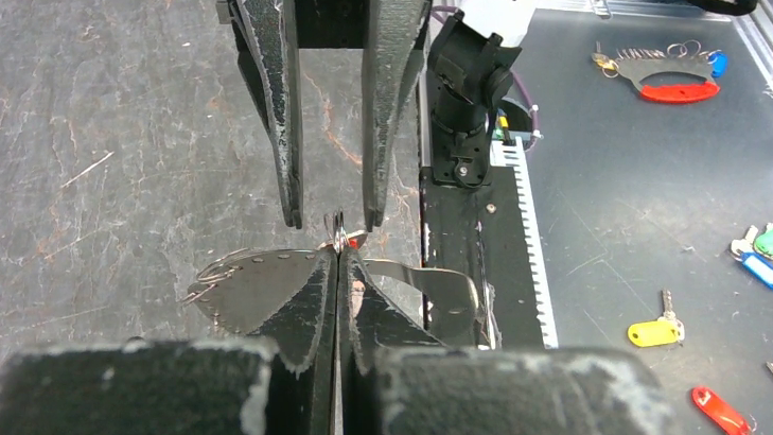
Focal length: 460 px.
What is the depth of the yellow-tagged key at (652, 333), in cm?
46.0
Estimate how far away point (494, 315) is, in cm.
45.9
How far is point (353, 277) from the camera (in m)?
0.116
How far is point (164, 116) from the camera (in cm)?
58.0
